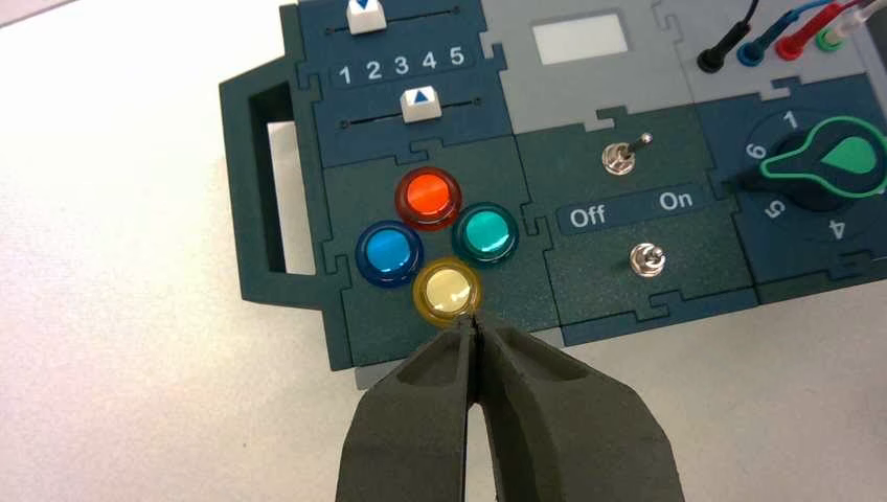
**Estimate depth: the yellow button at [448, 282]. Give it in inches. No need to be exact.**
8

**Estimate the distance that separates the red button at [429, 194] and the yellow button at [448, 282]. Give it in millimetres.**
44

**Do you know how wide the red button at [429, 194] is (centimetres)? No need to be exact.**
3

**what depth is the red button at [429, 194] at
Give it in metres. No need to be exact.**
0.22

